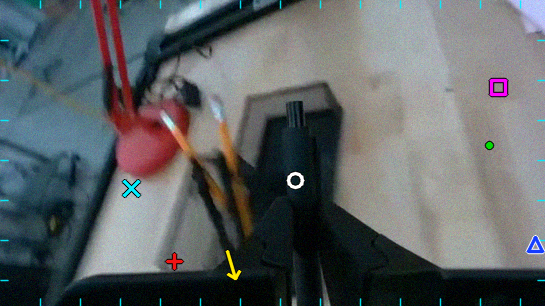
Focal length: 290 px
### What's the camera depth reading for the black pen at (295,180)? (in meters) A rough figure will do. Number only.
0.10

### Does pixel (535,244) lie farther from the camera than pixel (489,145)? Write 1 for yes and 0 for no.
0

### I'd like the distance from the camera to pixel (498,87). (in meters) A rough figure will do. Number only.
0.26

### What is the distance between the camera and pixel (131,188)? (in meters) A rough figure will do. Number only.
0.48

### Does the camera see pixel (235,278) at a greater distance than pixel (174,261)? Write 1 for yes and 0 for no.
0

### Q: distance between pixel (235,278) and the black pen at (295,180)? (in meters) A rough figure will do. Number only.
0.06

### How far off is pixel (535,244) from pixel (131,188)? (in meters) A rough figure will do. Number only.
0.51

